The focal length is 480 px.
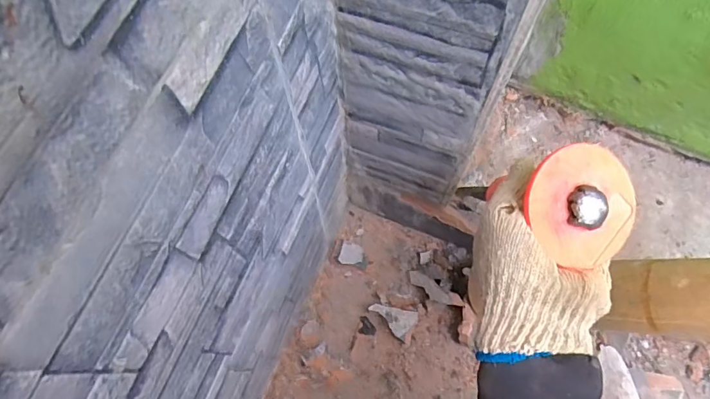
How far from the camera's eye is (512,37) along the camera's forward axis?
22.1 cm

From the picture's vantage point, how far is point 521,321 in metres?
0.27

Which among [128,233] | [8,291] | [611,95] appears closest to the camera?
[8,291]

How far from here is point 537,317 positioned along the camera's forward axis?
26.9 cm

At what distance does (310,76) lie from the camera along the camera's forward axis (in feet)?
0.84

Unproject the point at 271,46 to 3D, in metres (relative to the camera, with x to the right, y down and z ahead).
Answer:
(-0.035, -0.064, 0.198)

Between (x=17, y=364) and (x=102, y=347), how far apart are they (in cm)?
3.5

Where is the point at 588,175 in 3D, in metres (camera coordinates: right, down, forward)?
(0.145, -0.015, 0.295)

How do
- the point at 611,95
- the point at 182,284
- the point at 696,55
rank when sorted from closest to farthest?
the point at 182,284 < the point at 696,55 < the point at 611,95

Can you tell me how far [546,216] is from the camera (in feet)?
0.95

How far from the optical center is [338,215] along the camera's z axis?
49.8 centimetres

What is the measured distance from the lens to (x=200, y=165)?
17.3cm

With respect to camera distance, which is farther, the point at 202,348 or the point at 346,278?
the point at 346,278

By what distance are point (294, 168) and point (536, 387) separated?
18.4 centimetres

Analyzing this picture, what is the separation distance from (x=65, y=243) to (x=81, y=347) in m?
0.04

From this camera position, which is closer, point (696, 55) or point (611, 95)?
point (696, 55)

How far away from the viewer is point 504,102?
0.48 metres

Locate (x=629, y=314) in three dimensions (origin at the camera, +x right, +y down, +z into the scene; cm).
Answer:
(20.8, 8.7, 36.1)

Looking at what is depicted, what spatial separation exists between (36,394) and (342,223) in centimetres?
40.4

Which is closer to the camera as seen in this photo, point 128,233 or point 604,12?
point 128,233

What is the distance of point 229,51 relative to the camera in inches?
6.55

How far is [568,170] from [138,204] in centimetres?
24.6

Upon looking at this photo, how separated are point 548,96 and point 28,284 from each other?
1.530 ft
